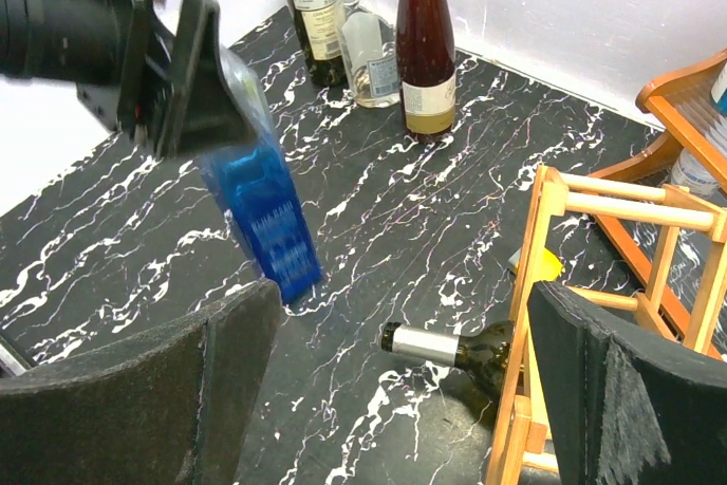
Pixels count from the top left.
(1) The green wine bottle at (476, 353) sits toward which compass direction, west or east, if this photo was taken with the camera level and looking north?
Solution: east
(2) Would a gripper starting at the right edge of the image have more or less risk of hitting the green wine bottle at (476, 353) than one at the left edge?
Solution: more
